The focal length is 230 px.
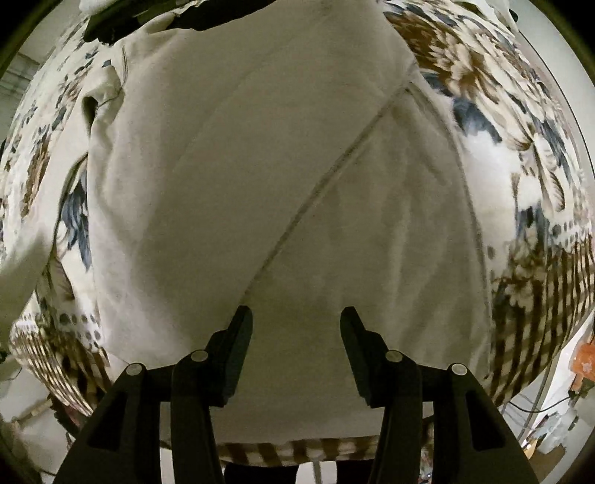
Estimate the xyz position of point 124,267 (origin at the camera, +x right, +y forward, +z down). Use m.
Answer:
(-0.110, 0.117, 0.011)

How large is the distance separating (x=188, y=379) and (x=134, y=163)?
135mm

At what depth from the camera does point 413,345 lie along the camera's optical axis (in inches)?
5.86

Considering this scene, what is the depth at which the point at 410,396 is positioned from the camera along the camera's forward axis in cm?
5.2

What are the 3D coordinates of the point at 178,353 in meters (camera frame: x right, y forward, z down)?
(-0.075, 0.123, 0.065)

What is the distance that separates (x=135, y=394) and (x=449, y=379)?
0.107m

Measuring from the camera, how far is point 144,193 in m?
0.119

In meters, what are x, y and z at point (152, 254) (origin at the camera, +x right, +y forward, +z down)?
(-0.088, 0.121, 0.002)

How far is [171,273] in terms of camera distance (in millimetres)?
123

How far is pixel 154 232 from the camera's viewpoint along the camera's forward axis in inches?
4.79

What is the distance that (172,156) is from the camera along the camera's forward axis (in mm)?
123

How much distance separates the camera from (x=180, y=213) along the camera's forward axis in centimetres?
12.5

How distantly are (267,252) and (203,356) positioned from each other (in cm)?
7.5

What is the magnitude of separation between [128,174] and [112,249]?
0.050 meters

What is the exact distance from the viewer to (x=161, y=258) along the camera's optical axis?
0.122 meters

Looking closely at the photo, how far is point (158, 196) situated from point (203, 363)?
0.343ft

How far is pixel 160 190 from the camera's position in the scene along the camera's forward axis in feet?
0.400
